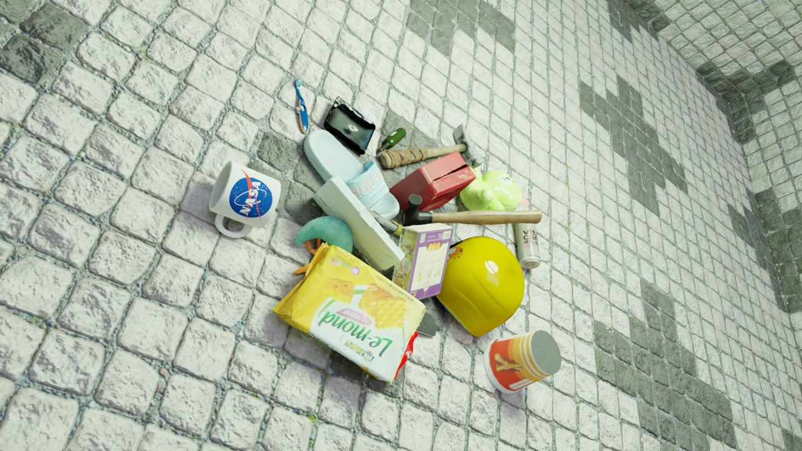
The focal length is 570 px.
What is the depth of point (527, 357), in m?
1.167
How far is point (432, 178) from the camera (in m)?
1.228
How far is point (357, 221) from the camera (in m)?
1.062
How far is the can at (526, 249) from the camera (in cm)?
146.6
